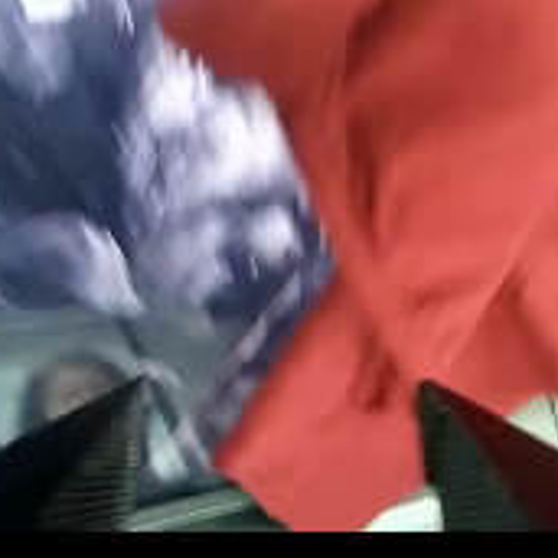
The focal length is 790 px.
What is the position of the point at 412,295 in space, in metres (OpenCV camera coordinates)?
(0.055, 0.007, 0.321)

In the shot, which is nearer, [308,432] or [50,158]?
[50,158]

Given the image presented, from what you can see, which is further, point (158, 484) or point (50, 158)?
point (158, 484)

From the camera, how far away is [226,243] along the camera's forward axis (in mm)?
275

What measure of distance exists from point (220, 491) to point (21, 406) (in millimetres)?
109

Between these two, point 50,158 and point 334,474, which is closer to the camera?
point 50,158

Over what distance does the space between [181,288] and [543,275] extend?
171 mm

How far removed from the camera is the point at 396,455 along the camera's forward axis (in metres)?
0.375

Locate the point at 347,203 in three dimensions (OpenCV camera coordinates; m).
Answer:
(0.025, -0.027, 0.285)

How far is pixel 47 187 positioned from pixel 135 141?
30mm

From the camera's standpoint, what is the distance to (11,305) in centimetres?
25.0

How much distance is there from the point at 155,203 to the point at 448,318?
145 millimetres

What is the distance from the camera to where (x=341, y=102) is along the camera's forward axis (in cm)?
26.2

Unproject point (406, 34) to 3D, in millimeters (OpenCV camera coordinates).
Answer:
(41, -80, 254)

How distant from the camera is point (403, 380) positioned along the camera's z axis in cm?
33.9

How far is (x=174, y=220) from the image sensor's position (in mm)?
260

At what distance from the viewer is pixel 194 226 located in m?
0.265

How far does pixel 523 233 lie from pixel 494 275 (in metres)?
0.022

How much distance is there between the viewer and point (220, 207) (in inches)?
10.45

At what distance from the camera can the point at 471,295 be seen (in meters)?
0.334

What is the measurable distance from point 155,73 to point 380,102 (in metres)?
0.080
